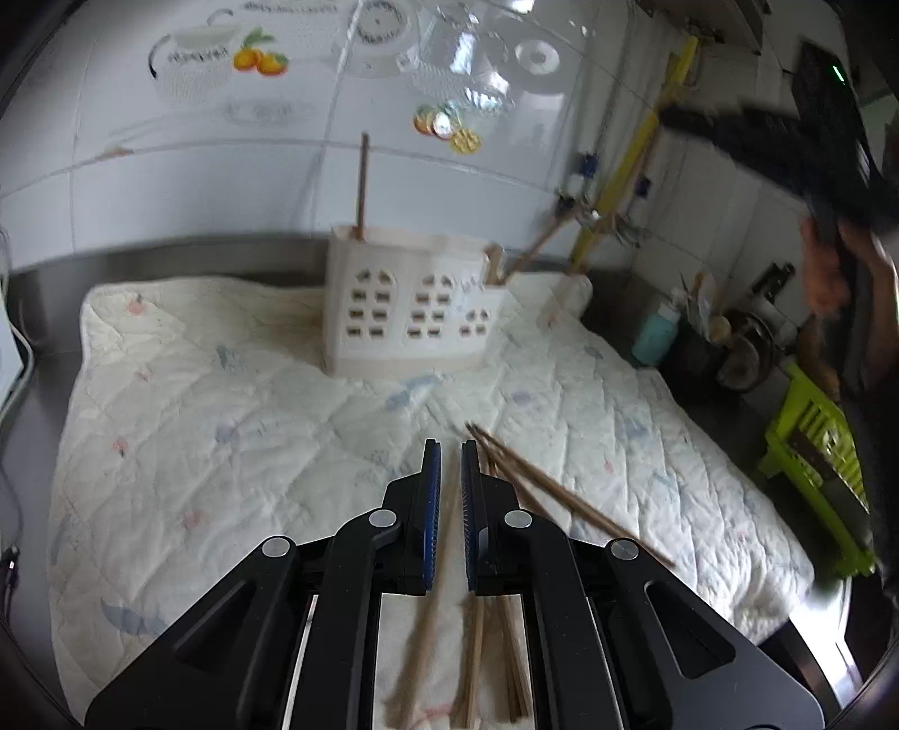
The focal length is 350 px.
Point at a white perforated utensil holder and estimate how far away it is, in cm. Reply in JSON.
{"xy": [411, 306], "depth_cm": 32.8}
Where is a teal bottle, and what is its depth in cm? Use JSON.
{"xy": [655, 337], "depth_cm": 56.7}
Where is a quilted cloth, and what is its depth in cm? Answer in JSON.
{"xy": [225, 421], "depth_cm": 25.0}
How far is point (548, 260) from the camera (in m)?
0.555
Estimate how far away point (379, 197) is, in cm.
38.2
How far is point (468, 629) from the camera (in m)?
0.171
